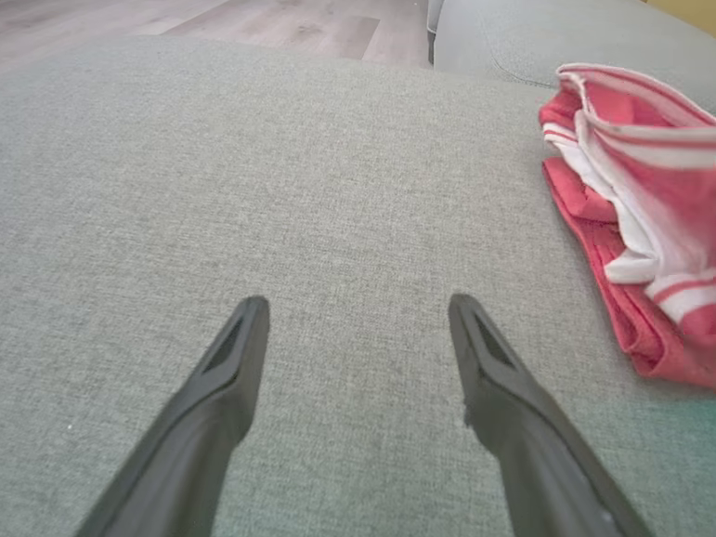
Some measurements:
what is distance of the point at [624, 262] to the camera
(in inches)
Around 7.0 in.
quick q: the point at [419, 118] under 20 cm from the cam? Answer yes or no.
No.
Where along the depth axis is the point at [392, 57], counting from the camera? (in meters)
Looks like 1.733 m.
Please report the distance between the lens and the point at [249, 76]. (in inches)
About 13.4 in.
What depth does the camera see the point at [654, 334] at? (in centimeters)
About 16.2 cm.
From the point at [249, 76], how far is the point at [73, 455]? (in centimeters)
Somewhere around 28.9 cm.
